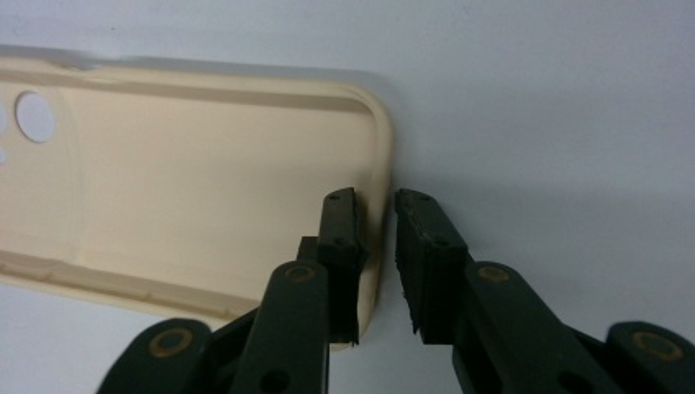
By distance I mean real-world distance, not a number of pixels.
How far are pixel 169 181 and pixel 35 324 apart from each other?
9.4 cm

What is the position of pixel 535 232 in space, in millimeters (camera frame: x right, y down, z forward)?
(54, 10, 102)

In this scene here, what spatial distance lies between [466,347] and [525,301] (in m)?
0.014

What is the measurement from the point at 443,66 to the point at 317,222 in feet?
0.194

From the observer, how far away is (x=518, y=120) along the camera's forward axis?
0.097 meters

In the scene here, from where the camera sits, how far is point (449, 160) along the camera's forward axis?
102mm

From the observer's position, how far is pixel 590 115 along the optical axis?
9.3 cm

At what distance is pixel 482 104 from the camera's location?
98mm

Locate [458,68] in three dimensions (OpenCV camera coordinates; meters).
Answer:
(0.030, -0.035, 0.097)

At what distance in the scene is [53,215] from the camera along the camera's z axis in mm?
135

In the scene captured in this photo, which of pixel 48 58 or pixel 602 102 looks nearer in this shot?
pixel 602 102

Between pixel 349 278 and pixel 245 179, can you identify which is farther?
pixel 245 179

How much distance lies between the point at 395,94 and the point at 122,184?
0.100 metres

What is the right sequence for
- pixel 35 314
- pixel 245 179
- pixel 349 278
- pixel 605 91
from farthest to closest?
1. pixel 35 314
2. pixel 245 179
3. pixel 605 91
4. pixel 349 278

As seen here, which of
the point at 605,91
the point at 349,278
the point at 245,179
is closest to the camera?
the point at 349,278

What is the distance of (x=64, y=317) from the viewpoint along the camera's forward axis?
144 mm

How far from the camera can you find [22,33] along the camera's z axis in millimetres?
122

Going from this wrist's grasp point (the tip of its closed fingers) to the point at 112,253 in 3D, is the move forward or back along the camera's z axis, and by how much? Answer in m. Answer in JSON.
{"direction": "forward", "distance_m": 0.020}

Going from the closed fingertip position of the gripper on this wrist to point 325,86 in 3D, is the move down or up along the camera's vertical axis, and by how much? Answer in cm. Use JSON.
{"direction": "up", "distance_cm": 3.9}

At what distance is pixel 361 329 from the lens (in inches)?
4.58

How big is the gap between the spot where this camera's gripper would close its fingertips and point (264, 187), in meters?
0.037

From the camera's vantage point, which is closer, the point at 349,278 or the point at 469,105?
the point at 349,278

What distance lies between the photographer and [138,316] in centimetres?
13.6

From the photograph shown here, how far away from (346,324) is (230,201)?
0.215ft

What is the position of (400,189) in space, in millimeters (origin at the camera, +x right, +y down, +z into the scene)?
(15, -2, 100)

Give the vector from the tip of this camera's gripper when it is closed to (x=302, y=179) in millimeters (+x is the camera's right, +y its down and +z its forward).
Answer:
(-23, -12, 0)

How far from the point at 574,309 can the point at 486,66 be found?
0.075m
